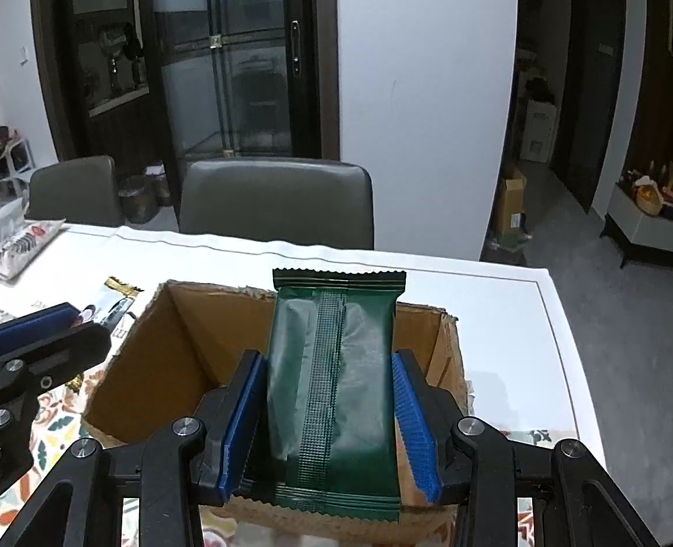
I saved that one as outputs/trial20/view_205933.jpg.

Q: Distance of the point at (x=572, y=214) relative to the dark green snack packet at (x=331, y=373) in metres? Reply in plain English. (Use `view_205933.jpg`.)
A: The dark green snack packet at (x=331, y=373) and the point at (x=572, y=214) are 2.711 metres apart.
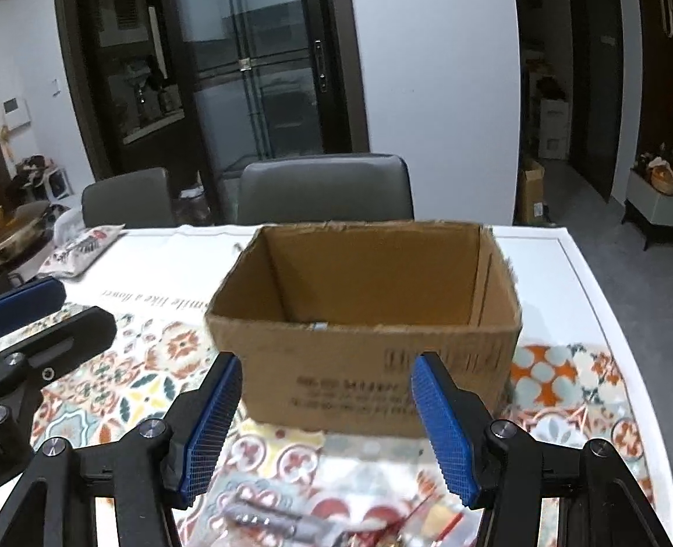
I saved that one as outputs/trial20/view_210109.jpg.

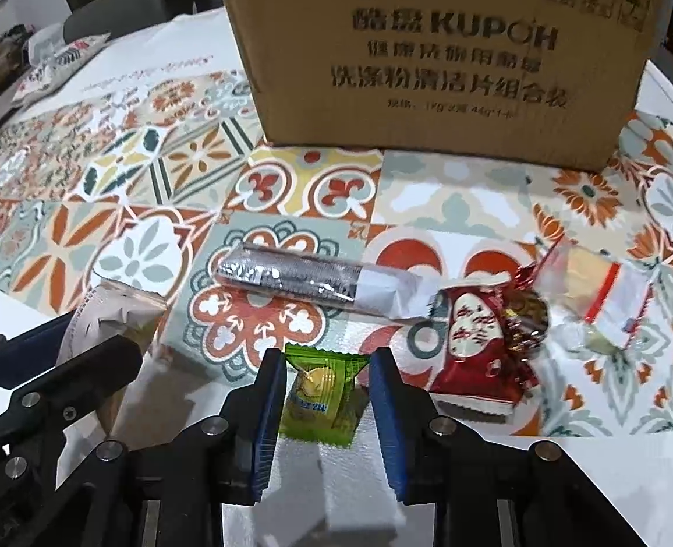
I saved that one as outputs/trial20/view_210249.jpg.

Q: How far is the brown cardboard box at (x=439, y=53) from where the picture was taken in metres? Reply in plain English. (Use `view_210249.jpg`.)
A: The camera sees the brown cardboard box at (x=439, y=53) at a depth of 0.150 metres.
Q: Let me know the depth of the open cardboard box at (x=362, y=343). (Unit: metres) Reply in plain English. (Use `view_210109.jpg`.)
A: From the lens, the open cardboard box at (x=362, y=343) is about 0.238 metres away.
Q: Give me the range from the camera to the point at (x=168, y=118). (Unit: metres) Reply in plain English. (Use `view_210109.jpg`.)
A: Relative to the camera, the point at (x=168, y=118) sits at a depth of 2.314 metres.
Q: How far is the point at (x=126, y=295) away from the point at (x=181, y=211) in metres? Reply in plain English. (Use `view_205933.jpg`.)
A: distance from the point at (x=126, y=295) to the point at (x=181, y=211) is roughly 0.573 metres
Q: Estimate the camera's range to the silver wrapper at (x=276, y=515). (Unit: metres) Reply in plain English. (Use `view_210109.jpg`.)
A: The image puts the silver wrapper at (x=276, y=515) at a depth of 0.248 metres.
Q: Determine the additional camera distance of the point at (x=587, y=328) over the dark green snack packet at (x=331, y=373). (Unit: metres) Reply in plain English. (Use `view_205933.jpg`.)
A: The front-to-back separation from the dark green snack packet at (x=331, y=373) back to the point at (x=587, y=328) is 1.229 metres.
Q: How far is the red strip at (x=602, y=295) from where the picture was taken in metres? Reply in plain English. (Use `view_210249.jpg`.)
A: The scene depth at the red strip at (x=602, y=295) is 0.133 metres.
